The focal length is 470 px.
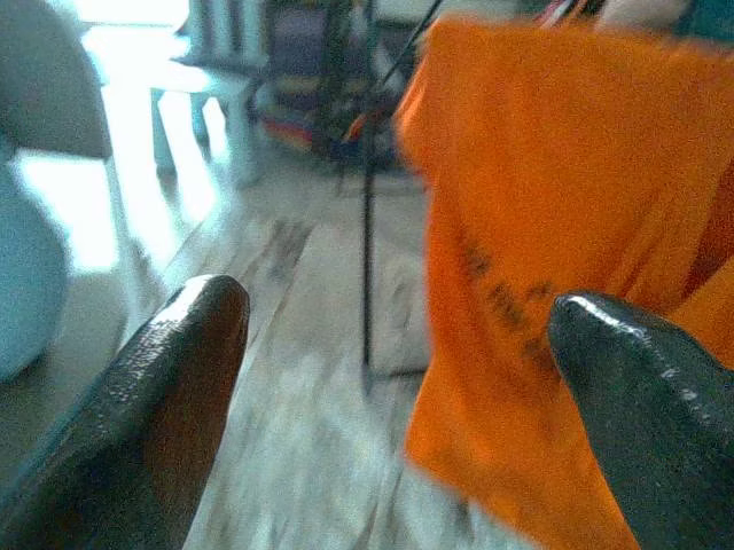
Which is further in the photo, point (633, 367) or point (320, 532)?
point (320, 532)

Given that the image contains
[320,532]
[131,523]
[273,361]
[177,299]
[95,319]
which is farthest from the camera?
[273,361]

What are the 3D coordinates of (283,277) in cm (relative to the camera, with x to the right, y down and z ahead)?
(-21.5, 0.7, 113.9)

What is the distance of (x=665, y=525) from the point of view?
2.59 inches

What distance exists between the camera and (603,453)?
0.082 m

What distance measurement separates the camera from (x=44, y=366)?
0.477 metres

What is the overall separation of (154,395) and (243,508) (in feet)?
2.661

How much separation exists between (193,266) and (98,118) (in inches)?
29.03

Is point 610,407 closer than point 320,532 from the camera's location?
Yes

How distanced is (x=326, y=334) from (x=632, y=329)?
0.977m

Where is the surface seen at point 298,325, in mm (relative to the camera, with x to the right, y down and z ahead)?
(-164, 114, 1040)

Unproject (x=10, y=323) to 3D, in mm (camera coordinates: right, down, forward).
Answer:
(-339, 46, 435)

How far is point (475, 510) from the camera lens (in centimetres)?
81.3

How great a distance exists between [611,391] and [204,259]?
1.160 metres

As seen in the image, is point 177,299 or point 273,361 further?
point 273,361

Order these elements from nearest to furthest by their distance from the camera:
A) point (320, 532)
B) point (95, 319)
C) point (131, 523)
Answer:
1. point (131, 523)
2. point (95, 319)
3. point (320, 532)

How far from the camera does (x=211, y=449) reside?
0.267 ft

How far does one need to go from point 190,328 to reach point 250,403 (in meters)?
0.875

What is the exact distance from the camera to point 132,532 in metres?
0.060

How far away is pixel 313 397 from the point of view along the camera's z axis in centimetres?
92.3

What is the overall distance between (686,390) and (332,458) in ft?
2.781

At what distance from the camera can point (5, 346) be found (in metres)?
0.440

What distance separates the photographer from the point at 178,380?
6.6cm
